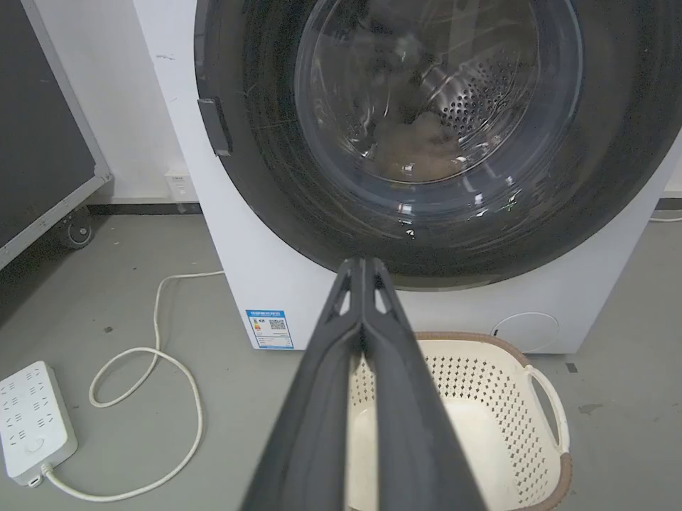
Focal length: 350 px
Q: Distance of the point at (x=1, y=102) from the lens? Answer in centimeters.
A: 78.9 cm.
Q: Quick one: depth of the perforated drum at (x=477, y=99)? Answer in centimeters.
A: 39.4 cm.
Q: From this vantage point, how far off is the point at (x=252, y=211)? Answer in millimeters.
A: 483 mm.
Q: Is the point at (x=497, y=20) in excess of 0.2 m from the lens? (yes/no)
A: Yes.
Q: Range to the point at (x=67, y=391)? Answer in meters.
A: 0.701 m.
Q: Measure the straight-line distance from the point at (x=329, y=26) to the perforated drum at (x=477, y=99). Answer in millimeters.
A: 186 mm.
